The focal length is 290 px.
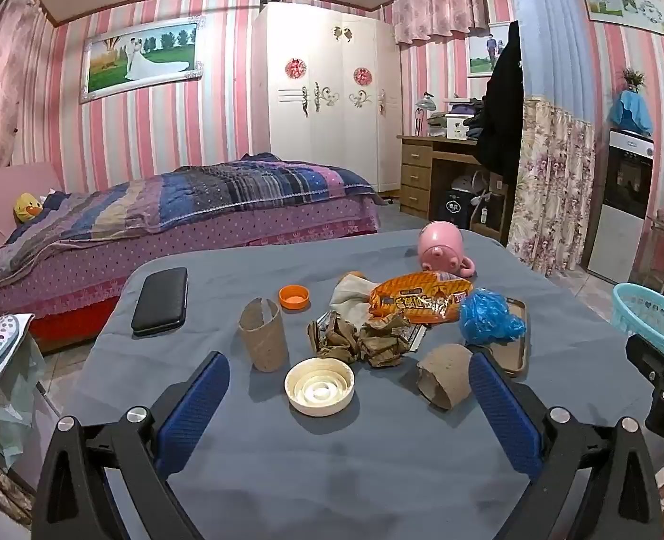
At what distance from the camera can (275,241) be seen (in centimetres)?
128.2

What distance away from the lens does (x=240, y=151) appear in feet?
9.533

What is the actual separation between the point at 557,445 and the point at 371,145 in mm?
3254

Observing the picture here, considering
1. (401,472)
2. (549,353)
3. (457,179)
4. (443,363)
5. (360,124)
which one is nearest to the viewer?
(401,472)

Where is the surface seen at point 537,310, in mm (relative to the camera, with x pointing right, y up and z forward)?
(290, -58, 339)

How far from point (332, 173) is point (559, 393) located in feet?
4.366

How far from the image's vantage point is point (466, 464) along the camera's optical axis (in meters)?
0.171

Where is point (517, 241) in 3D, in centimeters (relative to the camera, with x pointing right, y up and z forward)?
(85.4, 13.4, 115.5)

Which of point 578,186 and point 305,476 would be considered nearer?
point 305,476

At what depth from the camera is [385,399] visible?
243mm

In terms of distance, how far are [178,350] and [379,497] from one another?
0.265m

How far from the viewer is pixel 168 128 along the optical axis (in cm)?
240.3

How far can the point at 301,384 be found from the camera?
25.4 cm

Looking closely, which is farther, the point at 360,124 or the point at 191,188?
the point at 360,124

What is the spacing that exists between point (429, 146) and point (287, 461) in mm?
2528

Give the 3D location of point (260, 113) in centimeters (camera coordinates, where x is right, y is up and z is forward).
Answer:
(-74.9, 158.5, 262.9)

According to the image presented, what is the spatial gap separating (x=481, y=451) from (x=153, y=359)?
1.135 feet

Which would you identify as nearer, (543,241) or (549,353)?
(549,353)

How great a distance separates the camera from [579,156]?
1.092 m

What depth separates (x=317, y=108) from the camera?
8.287ft

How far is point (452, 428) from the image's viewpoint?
205 mm

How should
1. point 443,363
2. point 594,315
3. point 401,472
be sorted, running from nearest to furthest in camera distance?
point 401,472, point 443,363, point 594,315

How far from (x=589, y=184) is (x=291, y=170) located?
1.732 metres
